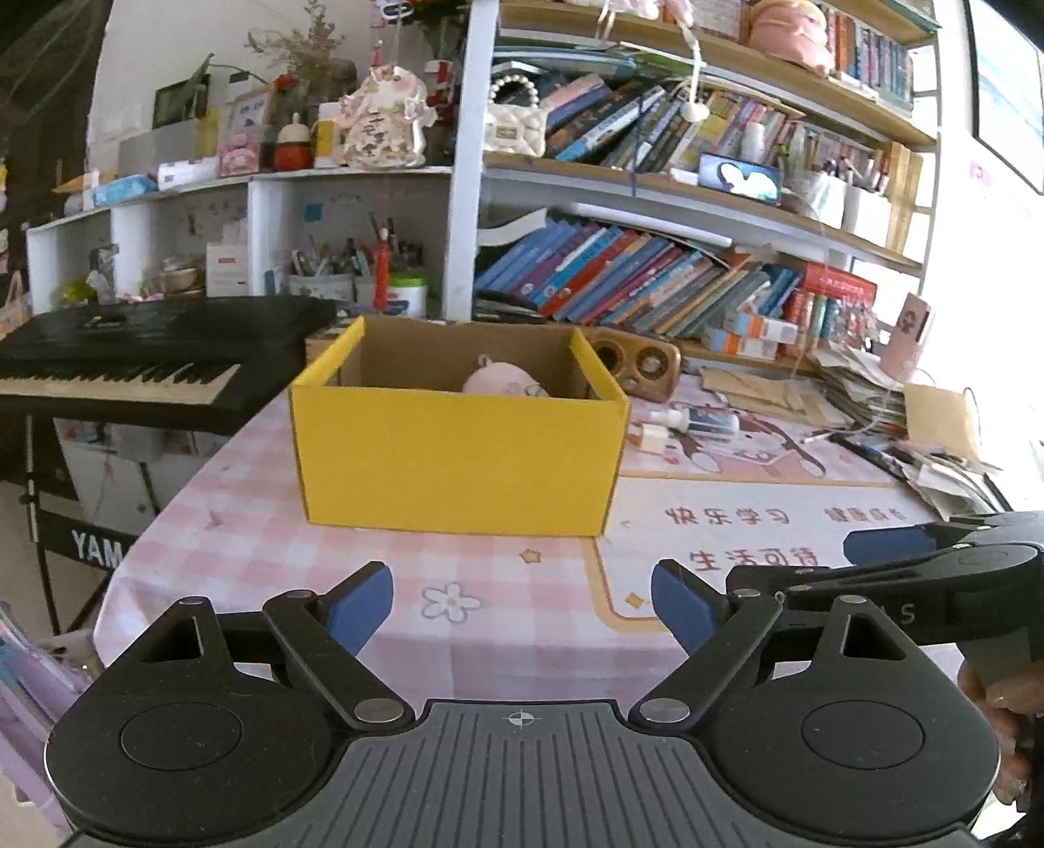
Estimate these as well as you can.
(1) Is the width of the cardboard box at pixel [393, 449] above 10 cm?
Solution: yes
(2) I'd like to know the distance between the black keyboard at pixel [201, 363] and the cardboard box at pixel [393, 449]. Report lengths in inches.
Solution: 19.3 in
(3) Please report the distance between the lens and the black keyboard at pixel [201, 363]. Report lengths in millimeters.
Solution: 602 mm
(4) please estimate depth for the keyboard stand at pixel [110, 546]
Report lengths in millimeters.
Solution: 763 mm
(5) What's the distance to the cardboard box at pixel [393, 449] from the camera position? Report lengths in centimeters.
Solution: 33.3 cm
